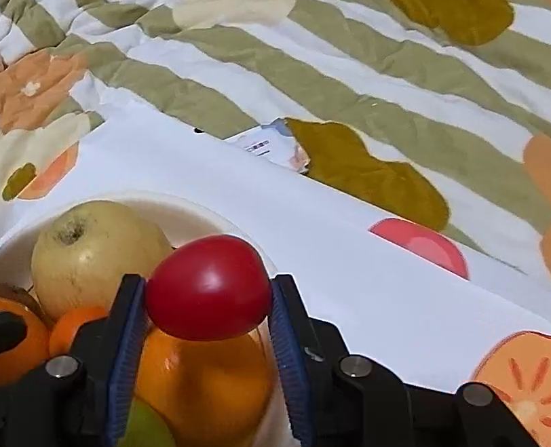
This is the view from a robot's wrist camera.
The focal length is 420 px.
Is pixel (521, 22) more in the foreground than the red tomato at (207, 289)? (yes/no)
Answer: no
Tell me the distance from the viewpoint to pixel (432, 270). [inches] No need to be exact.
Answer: It's roughly 9 inches from the lens.
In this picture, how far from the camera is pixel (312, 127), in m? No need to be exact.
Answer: 0.53 metres from the camera.
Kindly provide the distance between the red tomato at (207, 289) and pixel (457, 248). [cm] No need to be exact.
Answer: Close to 19 centimetres.
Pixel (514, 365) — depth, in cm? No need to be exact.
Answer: 19 centimetres or so.
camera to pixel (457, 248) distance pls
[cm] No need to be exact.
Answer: Maybe 24 centimetres.
